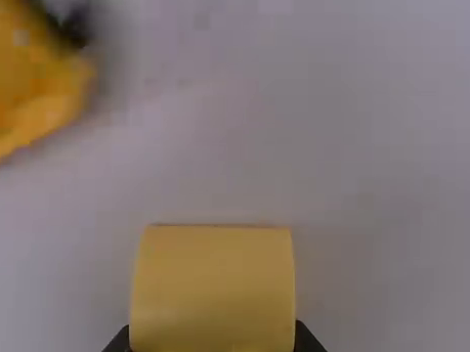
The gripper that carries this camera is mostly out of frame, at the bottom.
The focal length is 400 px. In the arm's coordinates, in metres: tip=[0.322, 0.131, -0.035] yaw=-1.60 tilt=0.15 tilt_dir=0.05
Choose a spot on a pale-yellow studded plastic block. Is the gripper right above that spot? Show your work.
Pale-yellow studded plastic block: pixel (212, 275)
Going straight down, the gripper lands at: (214, 345)
Offset right in the image ≈ 0.000 m
Offset up in the image ≈ 0.024 m
Image right, in the arm's axes = (cos(yaw), sin(yaw)) = (cos(-1.60), sin(-1.60)) = (-0.029, -1.000)
Image up, in the arm's axes = (-sin(yaw), cos(yaw)) = (1.000, -0.029)
Move = offset right · image right + offset up · image up = 0.000 · (-0.029, -1.000) + 0.024 · (1.000, -0.029) = (0.024, -0.001) m
Target = tip + move = (0.322, 0.131) + (0.024, -0.001) = (0.346, 0.130) m
Length of the move = √(0.024² + (-0.001)²) = 0.024 m
Lined up (within 0.02 m)? 0.024 ≥ 0.02, so no
